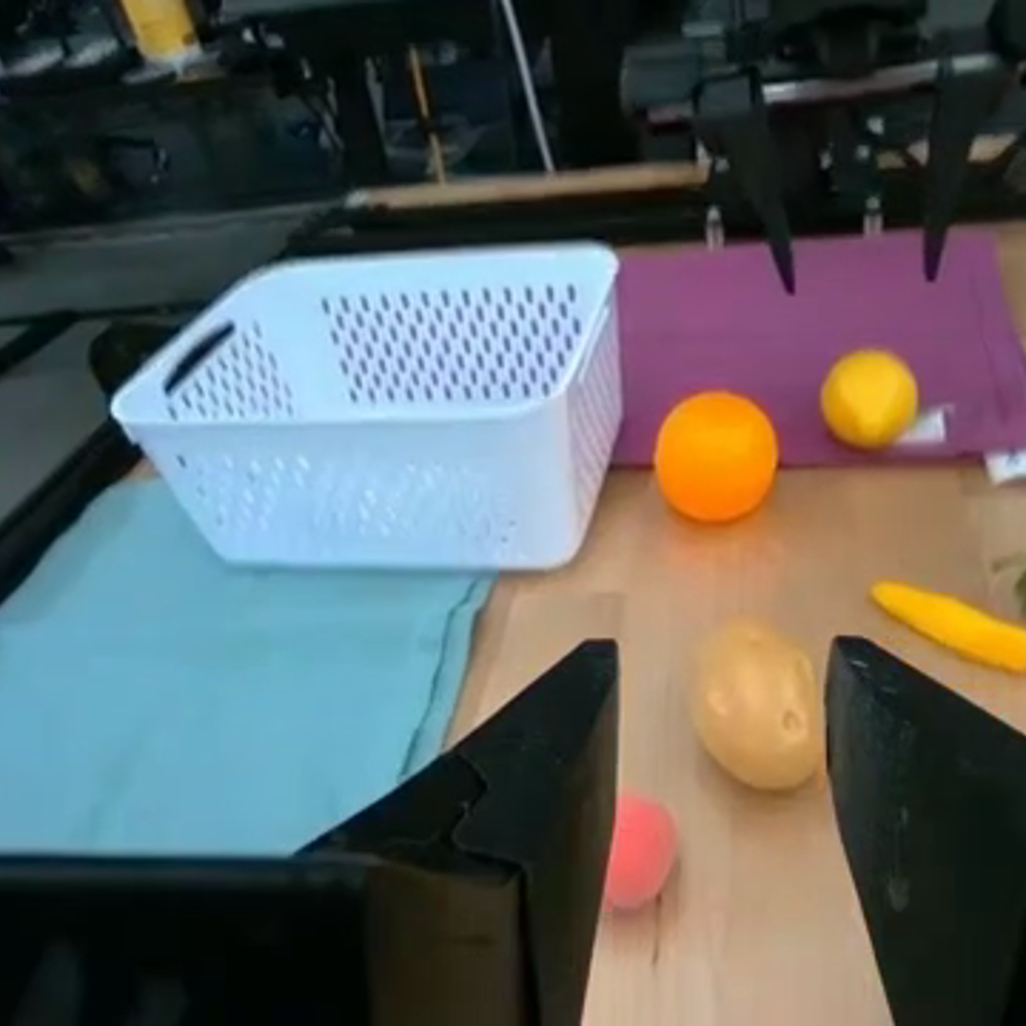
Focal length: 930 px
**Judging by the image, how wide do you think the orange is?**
About 5.0 centimetres

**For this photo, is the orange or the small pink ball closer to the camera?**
The small pink ball

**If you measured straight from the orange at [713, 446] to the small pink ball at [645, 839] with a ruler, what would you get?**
About 17.2 centimetres

